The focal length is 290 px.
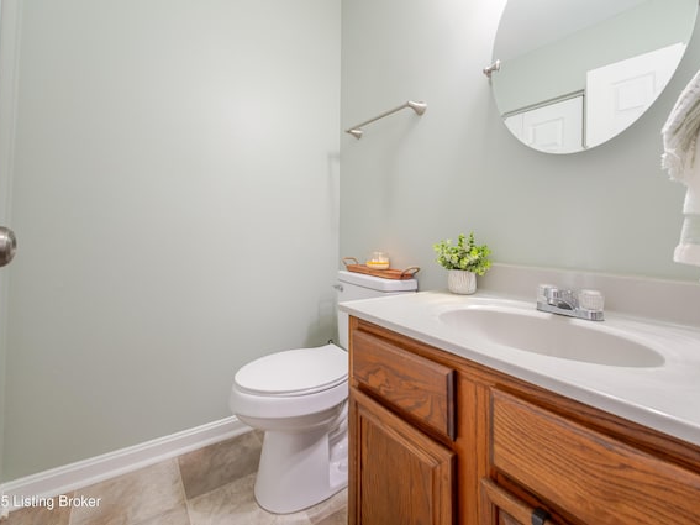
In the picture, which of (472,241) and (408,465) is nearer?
(408,465)

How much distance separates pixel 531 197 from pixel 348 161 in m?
1.07

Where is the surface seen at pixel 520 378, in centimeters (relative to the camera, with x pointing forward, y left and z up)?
(44, -26, -18)

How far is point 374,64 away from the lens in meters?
1.52

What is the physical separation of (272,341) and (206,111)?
118 cm

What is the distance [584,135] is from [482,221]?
1.20 ft

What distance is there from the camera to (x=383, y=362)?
689mm

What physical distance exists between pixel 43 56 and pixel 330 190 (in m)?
1.24

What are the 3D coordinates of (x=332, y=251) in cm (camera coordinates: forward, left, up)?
(180, 10, 7)

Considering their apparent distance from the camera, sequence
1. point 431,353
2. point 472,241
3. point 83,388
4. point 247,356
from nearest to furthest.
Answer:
1. point 431,353
2. point 472,241
3. point 83,388
4. point 247,356

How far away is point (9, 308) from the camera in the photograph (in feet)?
3.58

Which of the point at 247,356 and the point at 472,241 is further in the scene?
the point at 247,356

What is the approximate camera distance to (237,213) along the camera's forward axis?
1.48m

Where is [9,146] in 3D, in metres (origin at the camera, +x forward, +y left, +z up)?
(1.06, 1.18, 0.40)

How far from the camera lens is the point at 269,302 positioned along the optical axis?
62.7 inches

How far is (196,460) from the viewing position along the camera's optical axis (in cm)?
132

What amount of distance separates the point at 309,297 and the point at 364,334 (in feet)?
3.23

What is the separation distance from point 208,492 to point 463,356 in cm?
121

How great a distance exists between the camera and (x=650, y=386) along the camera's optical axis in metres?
0.36

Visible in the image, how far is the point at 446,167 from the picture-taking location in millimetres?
1156

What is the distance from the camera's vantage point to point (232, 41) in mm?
1453

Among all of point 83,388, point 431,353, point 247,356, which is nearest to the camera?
point 431,353
